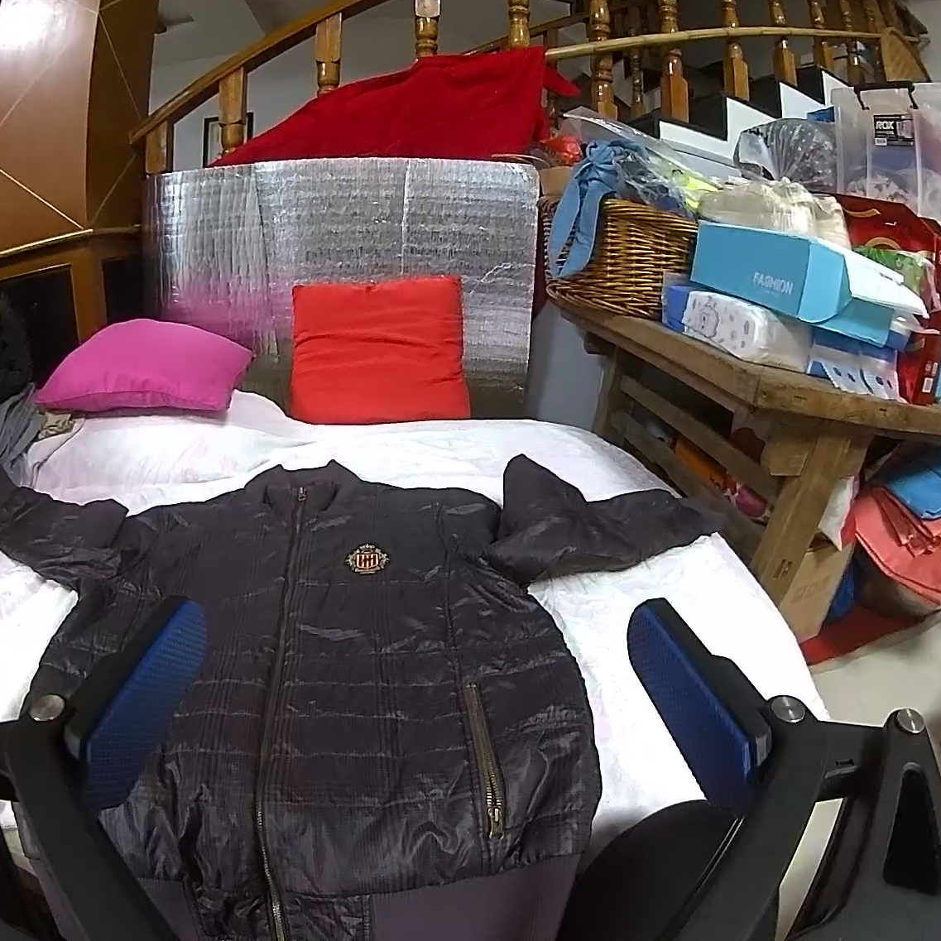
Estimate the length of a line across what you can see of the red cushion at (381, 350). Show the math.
Actual span ≈ 38.4 cm
Opposite edges: (294, 356), (463, 346)
Apparent span = √((463 − 294)² + (356 − 346)²) = 169 px
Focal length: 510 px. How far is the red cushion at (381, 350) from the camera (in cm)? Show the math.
Depth = focal length × actual span ÷ apparent span = 510 × 38.4 ÷ 169 = 115.9 cm
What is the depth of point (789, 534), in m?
0.636
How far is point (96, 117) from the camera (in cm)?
83.1
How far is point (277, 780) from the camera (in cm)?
29.9
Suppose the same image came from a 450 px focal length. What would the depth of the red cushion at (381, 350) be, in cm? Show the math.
Depth = focal length × actual span ÷ apparent span = 450 × 38.4 ÷ 169 = 102.2 cm
